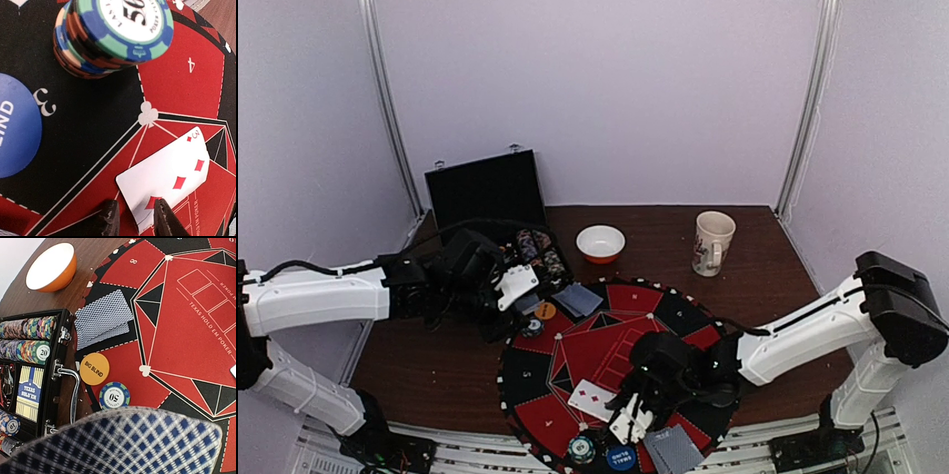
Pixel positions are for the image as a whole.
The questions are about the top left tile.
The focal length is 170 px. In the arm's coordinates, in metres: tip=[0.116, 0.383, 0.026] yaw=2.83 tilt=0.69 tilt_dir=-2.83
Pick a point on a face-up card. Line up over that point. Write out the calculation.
Face-up card: at (171, 179)
Spot straight below the gripper: (129, 200)
Offset right in the image ≈ 0.036 m
Offset up in the image ≈ 0.006 m
Image right, in the arm's axes = (cos(yaw), sin(yaw)) = (cos(2.83), sin(2.83)) = (-0.952, 0.307)
Image up, in the arm's axes = (-sin(yaw), cos(yaw)) = (-0.307, -0.952)
Move = offset right × image right + offset up × image up = 0.036 × (-0.952, 0.307) + 0.006 × (-0.307, -0.952) = (-0.036, 0.005) m
Target = tip + move = (0.116, 0.383) + (-0.036, 0.005) = (0.080, 0.388) m
Length of the move = √((-0.036)² + 0.005²) = 0.036 m
Lined up to begin with (within 0.02 m)? 0.036 ≥ 0.02, so no
